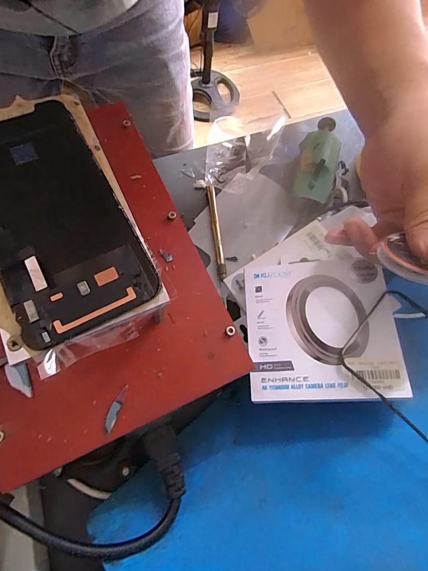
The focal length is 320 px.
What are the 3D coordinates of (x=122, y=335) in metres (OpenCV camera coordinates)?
(-0.046, 0.025, 0.158)

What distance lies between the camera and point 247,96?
5.107 feet

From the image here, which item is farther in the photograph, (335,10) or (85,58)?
(85,58)

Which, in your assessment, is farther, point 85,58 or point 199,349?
point 85,58

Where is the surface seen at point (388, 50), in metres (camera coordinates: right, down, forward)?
(0.141, -0.189, 0.254)

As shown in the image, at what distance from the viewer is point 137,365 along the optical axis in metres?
0.204

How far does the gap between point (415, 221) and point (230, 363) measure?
0.483 feet

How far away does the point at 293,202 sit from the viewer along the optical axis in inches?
13.72

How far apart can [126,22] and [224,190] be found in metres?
0.291

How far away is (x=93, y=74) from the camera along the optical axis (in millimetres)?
473

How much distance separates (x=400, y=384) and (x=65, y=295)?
21.0cm

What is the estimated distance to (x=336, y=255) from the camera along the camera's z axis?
0.273m

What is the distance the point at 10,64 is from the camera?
0.422 meters

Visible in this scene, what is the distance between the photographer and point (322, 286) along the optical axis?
0.241 metres

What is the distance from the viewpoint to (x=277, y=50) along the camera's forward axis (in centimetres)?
158.8

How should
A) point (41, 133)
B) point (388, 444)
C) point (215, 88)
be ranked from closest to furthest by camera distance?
point (41, 133) → point (388, 444) → point (215, 88)

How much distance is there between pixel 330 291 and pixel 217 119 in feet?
4.903

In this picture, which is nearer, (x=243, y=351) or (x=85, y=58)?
(x=243, y=351)

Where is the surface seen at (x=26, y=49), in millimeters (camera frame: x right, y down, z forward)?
(-248, -311, 416)

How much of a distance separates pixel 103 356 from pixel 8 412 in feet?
0.199

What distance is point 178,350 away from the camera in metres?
0.210

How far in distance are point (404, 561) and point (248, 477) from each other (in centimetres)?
9.7

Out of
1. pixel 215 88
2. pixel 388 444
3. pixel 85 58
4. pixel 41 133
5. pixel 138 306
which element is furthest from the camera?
pixel 215 88
